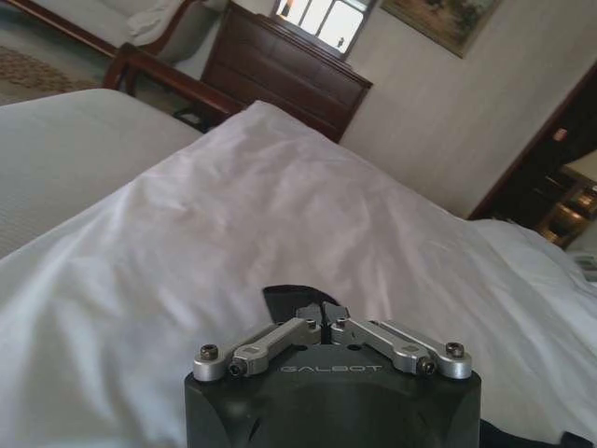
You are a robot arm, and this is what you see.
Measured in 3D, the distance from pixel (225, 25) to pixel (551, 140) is 2.8 meters.
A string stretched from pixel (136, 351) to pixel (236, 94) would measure 2.7 meters.
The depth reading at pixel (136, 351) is 0.3 meters.
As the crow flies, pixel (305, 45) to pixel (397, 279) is 2.4 meters.
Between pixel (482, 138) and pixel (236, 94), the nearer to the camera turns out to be pixel (236, 94).
